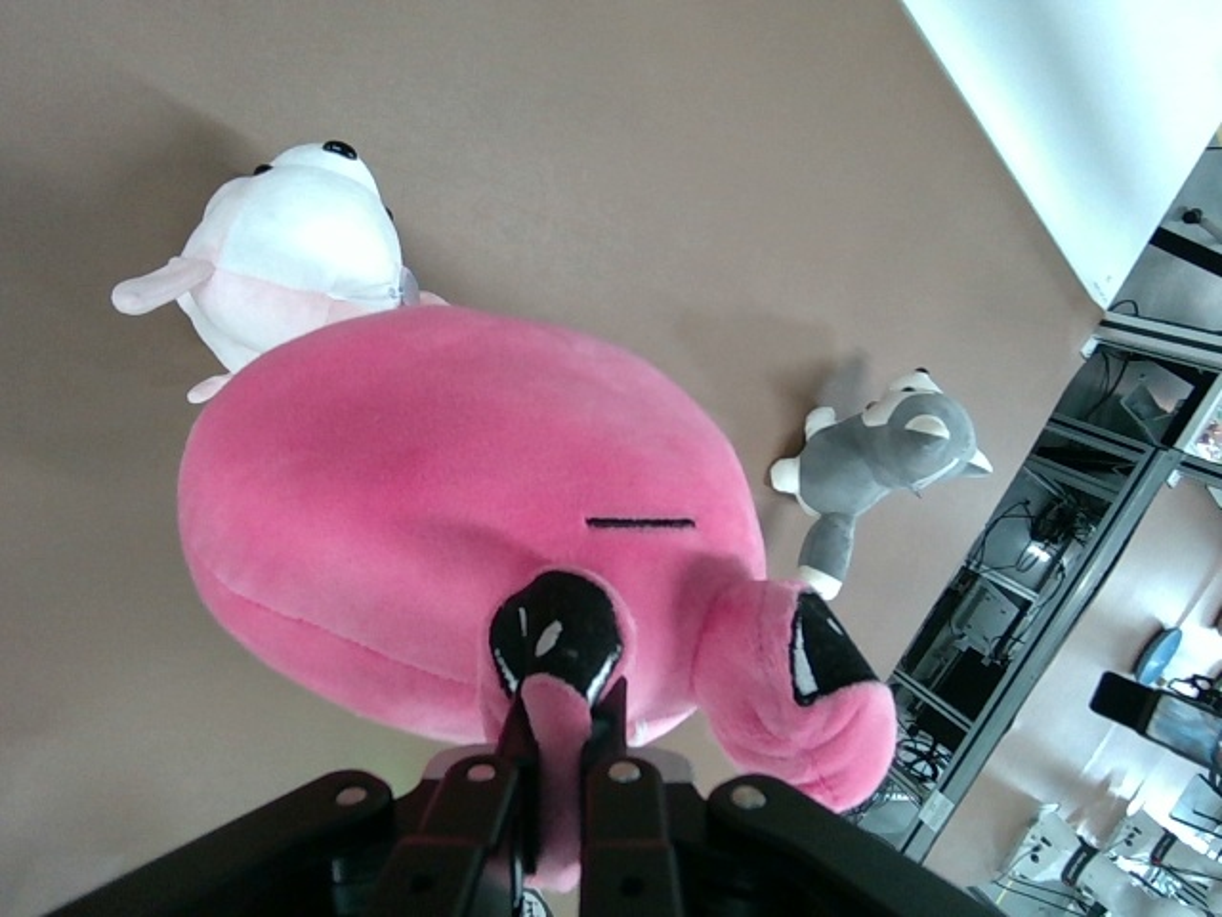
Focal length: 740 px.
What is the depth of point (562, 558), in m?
0.173
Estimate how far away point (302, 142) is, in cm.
46.7
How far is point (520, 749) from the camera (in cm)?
12.9
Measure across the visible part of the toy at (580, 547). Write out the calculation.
Real span ≈ 11.2 cm
Edge pixels: (430, 734), (695, 405)
Span in pixels = √((695 - 430)² + (734 - 405)²) = 422 px
